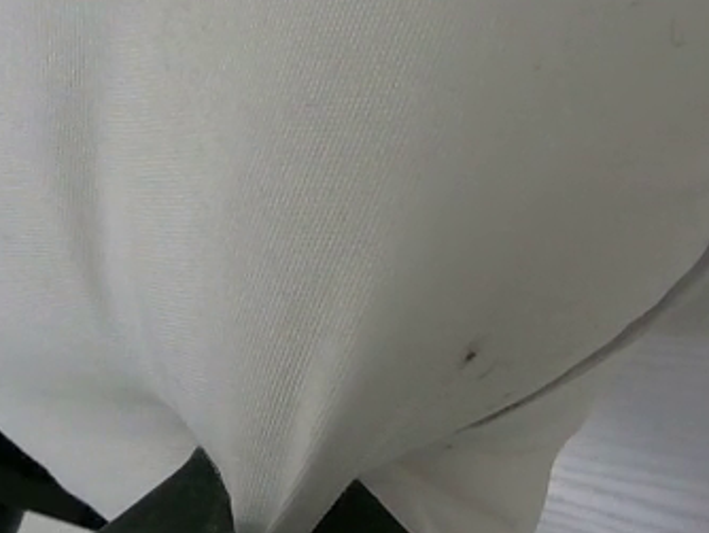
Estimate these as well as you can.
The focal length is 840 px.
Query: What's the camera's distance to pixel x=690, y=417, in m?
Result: Approx. 0.260 metres.
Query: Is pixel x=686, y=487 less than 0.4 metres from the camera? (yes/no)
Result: Yes.
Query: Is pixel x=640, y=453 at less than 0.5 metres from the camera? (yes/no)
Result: Yes.
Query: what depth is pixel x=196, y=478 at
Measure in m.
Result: Approx. 0.098 metres.
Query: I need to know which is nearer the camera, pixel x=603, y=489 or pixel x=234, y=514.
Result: Pixel x=234, y=514.
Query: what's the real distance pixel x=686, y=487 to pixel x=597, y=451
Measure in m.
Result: Approx. 0.029 metres.
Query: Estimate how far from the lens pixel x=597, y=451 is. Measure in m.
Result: Approx. 0.280 metres.
